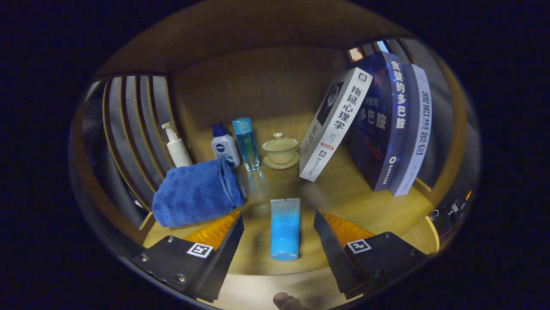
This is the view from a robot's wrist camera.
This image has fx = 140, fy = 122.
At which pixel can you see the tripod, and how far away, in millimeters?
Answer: I can't tell, because I don't see any tripod.
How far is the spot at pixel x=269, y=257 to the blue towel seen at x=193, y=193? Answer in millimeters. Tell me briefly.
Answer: Close to 149 mm.
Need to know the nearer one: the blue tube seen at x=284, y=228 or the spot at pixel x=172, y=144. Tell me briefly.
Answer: Should be the blue tube seen at x=284, y=228.
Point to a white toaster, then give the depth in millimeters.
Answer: I can't answer that: there isn't a white toaster in the photo.
